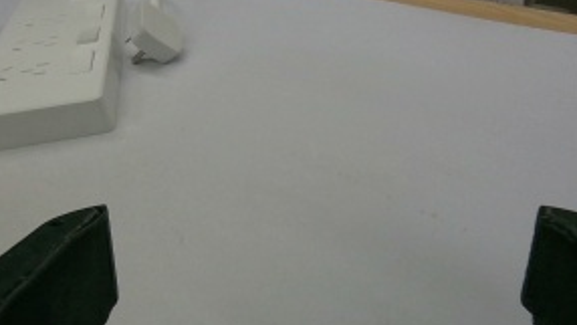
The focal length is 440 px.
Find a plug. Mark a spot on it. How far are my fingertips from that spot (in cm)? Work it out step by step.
Where the fingertips would meet: pixel (312, 217), depth ≈ 11.2 cm
Plug: pixel (154, 39), depth ≈ 31.1 cm
Ahead = object depth − fingertip depth = 31.1 − 11.2 = 19.9 cm
Right of the fingertips ≈ -9.7 cm
Down from the fingertips ≈ -11.5 cm
Straight-line distance = √(ahead² + right² + down²) = √(19.9² + (-9.7)² + (-11.5)²) = 24.9 cm
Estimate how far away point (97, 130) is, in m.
0.268
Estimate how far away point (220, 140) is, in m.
0.259
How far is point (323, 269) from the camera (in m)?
0.187
